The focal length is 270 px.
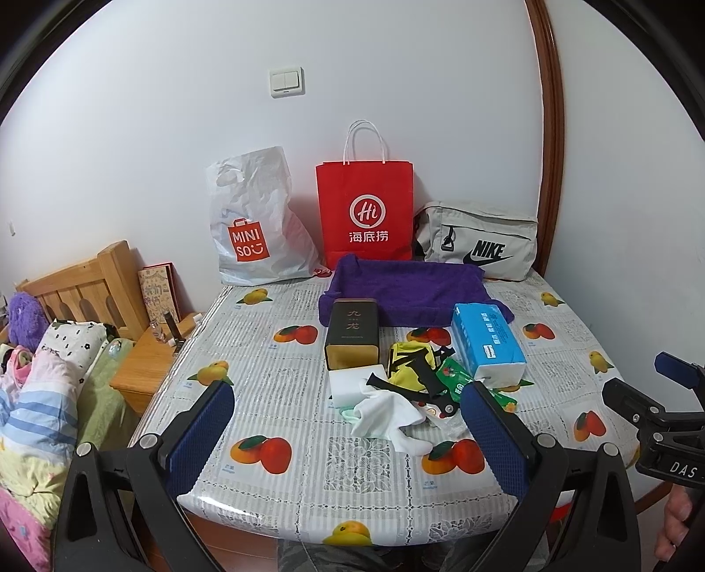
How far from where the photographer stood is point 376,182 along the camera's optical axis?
1.908 feet

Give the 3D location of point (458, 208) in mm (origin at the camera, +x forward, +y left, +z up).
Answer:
(607, -278, 244)

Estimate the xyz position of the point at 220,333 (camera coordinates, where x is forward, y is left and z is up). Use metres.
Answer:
(0.507, 0.261, -0.056)

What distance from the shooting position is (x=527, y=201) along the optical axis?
0.704 metres

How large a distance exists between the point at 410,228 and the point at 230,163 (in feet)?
1.469

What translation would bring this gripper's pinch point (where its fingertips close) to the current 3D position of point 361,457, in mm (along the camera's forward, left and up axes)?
(166, -16, -153)

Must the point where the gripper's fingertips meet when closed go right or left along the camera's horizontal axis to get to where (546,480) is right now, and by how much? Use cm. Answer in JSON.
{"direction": "right", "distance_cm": 5.4}

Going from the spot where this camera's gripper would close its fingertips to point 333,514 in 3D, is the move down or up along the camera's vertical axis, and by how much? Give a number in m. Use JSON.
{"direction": "down", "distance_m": 0.197}

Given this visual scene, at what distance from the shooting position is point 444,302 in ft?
1.807

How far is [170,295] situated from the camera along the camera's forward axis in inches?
31.46

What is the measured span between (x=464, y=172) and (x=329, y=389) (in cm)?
69.0

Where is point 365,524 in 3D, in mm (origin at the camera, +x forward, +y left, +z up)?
(223, -19, -238)

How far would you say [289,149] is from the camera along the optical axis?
2.073 ft

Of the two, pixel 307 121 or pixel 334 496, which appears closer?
pixel 334 496

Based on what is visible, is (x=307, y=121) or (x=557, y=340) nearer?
(x=557, y=340)

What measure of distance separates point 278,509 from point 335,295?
14.87 inches

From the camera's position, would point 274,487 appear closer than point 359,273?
Yes

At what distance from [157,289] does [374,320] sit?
81.1 cm

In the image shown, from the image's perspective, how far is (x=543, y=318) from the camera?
1.637 ft

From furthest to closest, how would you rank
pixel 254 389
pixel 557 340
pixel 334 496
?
pixel 557 340, pixel 254 389, pixel 334 496

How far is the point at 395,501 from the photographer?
244 mm

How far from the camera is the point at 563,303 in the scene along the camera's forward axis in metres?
0.540

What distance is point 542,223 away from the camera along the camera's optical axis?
0.707m

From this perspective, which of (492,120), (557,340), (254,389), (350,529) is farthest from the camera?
(492,120)

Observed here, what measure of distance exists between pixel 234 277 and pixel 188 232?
0.290m

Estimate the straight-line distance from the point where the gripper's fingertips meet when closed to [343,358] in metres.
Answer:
0.274

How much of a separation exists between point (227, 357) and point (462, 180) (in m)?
0.758
